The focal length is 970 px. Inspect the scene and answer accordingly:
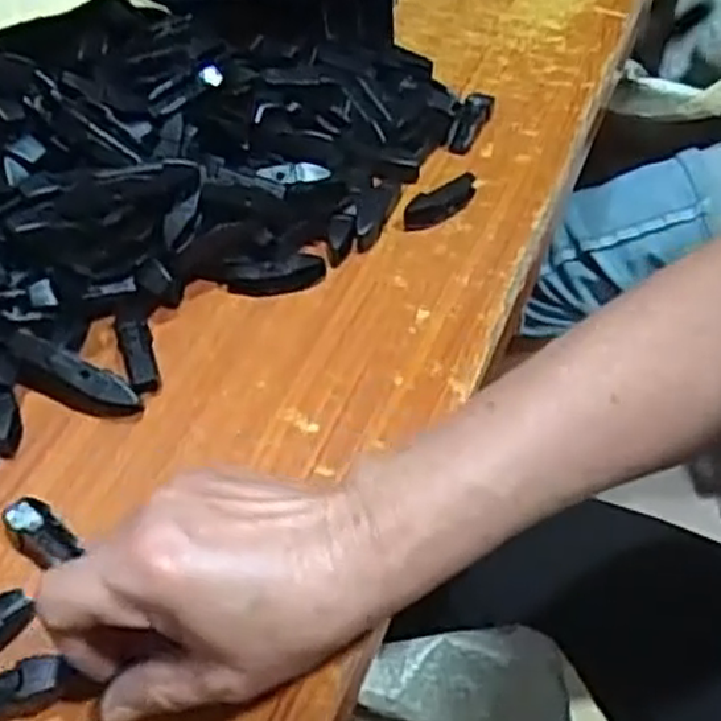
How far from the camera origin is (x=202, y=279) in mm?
540

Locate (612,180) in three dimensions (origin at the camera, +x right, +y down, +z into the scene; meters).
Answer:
(0.219, -0.157, 0.823)

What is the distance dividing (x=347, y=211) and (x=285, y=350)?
0.302ft

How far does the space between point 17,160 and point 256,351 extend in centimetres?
15.7

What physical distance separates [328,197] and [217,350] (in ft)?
0.355

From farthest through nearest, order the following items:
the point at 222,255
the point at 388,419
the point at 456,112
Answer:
the point at 456,112
the point at 222,255
the point at 388,419

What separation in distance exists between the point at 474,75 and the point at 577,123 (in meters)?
0.085

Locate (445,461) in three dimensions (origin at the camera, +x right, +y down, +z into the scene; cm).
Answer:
(3.2, 3.6, 35.4)

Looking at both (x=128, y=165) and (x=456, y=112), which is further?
(x=456, y=112)

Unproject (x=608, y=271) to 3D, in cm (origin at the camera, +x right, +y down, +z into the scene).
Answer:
(20.8, -7.5, 79.7)

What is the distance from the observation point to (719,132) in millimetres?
783

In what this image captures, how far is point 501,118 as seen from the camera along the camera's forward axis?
613 mm

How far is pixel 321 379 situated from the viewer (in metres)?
0.495

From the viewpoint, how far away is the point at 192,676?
360mm

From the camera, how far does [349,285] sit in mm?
535

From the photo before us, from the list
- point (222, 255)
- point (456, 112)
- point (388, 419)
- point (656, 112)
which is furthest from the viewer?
point (656, 112)

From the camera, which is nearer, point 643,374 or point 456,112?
point 643,374

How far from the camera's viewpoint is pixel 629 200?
2.608 ft

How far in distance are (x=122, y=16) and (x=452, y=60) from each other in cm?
22.5

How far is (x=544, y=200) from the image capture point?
56.4 cm

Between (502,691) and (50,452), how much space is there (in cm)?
24.9

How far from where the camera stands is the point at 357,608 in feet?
1.139

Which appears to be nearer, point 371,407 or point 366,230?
point 371,407
